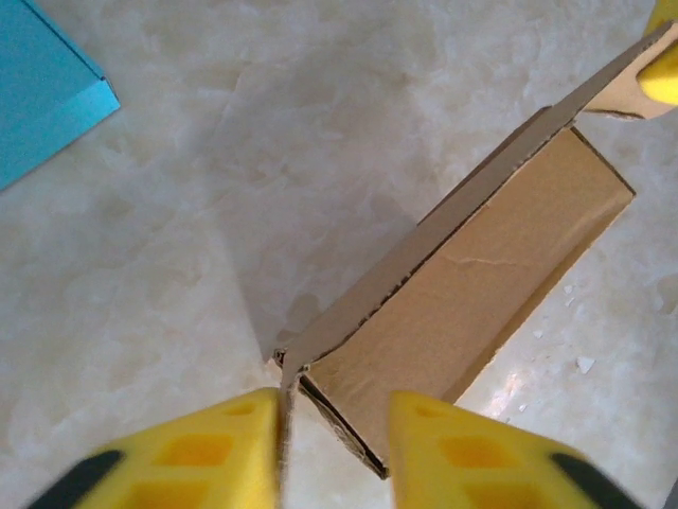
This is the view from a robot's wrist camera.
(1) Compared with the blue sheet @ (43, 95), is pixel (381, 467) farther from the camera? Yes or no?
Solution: no
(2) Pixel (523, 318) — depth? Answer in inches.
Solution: about 5.7 inches
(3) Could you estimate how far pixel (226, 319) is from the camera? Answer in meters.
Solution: about 0.274 meters
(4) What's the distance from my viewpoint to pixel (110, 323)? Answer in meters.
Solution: about 0.261 meters
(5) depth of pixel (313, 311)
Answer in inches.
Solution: about 11.3 inches
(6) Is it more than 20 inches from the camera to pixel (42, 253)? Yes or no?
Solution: no
